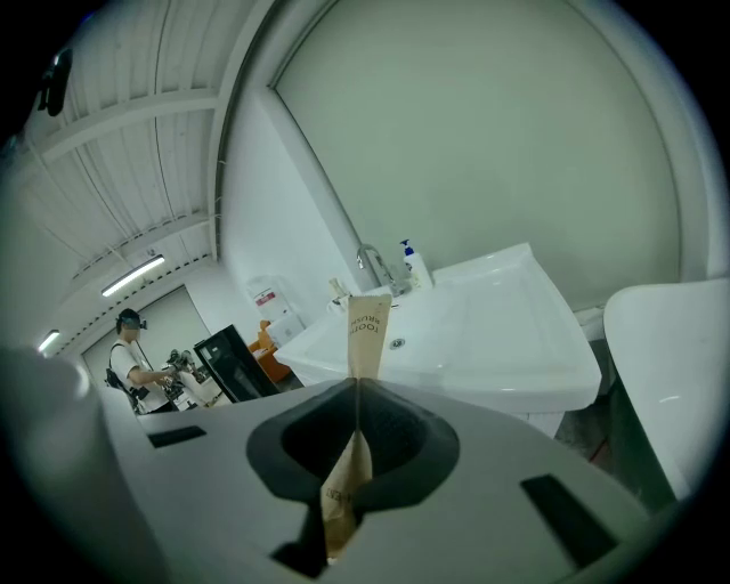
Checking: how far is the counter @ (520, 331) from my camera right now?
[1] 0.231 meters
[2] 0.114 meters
[1]
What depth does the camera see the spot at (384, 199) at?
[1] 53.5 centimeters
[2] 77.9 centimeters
[2]
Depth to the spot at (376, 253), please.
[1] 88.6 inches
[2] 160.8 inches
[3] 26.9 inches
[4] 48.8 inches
[3]
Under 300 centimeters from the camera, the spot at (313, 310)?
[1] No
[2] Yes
[2]
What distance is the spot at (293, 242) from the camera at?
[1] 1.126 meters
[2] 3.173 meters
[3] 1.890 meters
[1]
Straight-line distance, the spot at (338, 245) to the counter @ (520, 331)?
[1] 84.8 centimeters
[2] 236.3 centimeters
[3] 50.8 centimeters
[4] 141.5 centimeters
[1]
